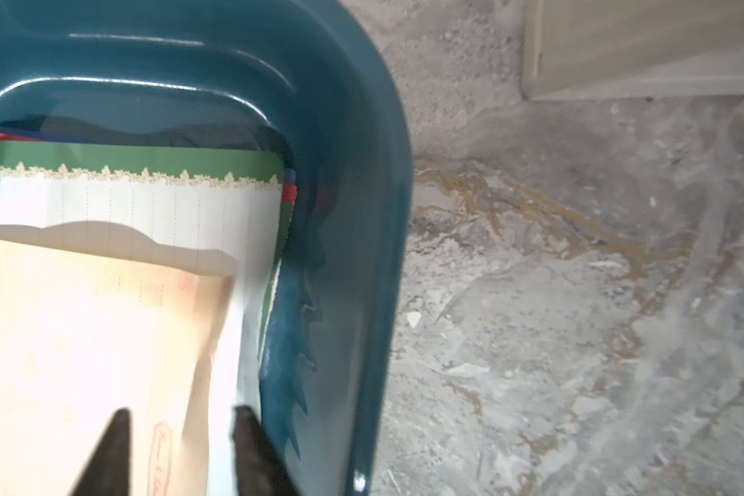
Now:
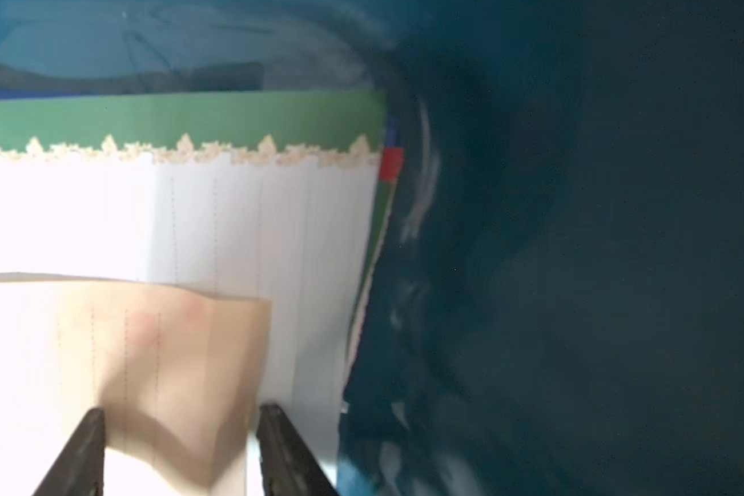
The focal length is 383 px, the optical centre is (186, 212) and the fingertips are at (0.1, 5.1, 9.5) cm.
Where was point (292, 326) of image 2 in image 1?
[241, 285]
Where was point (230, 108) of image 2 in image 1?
[208, 156]
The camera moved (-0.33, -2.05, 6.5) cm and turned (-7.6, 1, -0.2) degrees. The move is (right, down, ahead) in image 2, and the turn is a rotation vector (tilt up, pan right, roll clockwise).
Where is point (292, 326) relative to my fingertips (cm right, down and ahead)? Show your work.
Same point in image 1: (241, 285)
Lens distortion: small
With the camera's turn undone = (241, 285) rotated by (7.6, -1, 0.2) degrees = (233, 233)
Shift in y = 233 - 326 = -93 px
Pixels from centre = 233 - 212 = 21 px
Depth = (focal length * move down - pixels from centre * move ahead) / shift = (383 * (-2.05) - 21 * 6.5) / (-93) = (-785.15 - 136.5) / (-93) = -921.65 / (-93) = 9.9 cm
Right of the camera ≈ 2.8 cm
Down from the camera ≈ 2.8 cm
From the fingertips = (right, down, depth) - fingertips = (2.8, 2.8, 9.9) - (0.1, 5.1, 9.5) = (2.7, -2.3, 0.4) cm
Would closing now pinch that exact spot? no
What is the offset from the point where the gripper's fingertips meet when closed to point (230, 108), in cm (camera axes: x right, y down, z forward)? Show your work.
Same point in image 1: (208, 156)
Lens distortion: small
With the camera's turn undone = (208, 156) rotated by (7.6, -1, 0.2) degrees = (202, 103)
Shift in x = 202 - 230 = -28 px
Pixels from centre = 202 - 186 = 16 px
Depth = (focal length * move right - pixels from centre * move ahead) / shift = (383 * (-0.33) - 16 * 6.5) / (-28) = (-126.39 - 104) / (-28) = -230.39 / (-28) = 8.2 cm
Right of the camera = (x - centre x) * depth / focal length = (230 - 186) * 8.2 / 383 = 0.9 cm
Down from the camera = (y - centre y) * depth / focal length = (108 - 212) * 8.2 / 383 = -2.2 cm
From the fingertips = (right, down, depth) - fingertips = (0.9, -2.2, 8.2) - (0.1, 5.1, 9.5) = (0.8, -7.3, -1.3) cm
Would closing now pinch that exact spot? no
